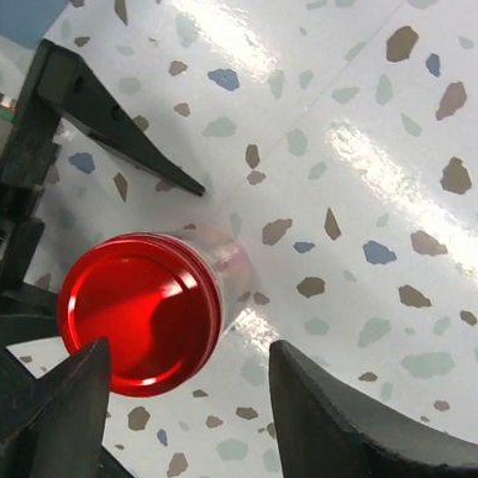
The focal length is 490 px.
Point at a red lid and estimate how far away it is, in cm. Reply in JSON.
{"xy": [140, 290], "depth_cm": 17.7}
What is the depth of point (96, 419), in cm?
12.5
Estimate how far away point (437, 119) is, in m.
0.260
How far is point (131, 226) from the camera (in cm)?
31.1
